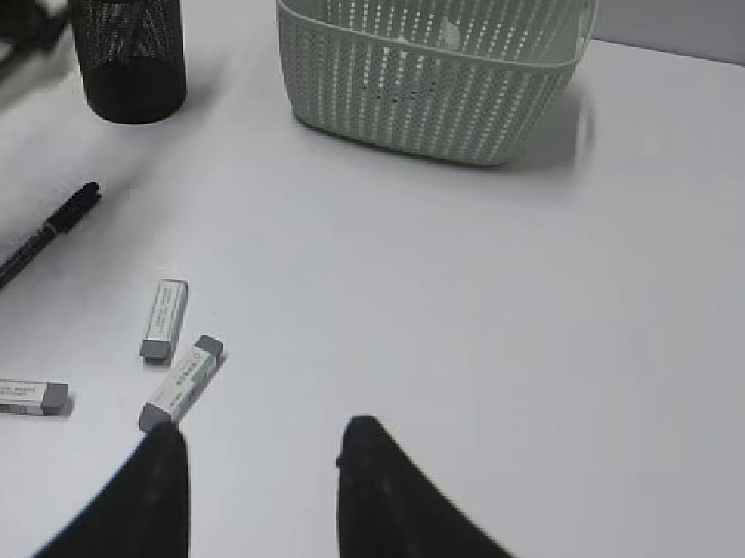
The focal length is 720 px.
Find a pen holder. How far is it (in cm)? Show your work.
Location: (129, 40)
Endpoints: (80, 64), (182, 56)
Apparent size = √((182 − 80)² + (64 − 56)²) = 102 px
Actual size ≈ 7.0 cm
Depth = focal length × actual size ÷ apparent size = 720 × 7.0 ÷ 102 = 49.4 cm
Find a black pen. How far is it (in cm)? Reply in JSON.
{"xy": [86, 198], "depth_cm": 46.1}
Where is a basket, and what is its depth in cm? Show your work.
Location: (444, 80)
Endpoints: (286, 82), (566, 82)
Apparent size = 566 − 286 = 280 px
Actual size ≈ 17.9 cm
Depth = focal length × actual size ÷ apparent size = 720 × 17.9 ÷ 280 = 46.0 cm
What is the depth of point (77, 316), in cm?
41.1
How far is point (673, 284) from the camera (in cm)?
44.0
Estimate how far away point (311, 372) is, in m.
0.392
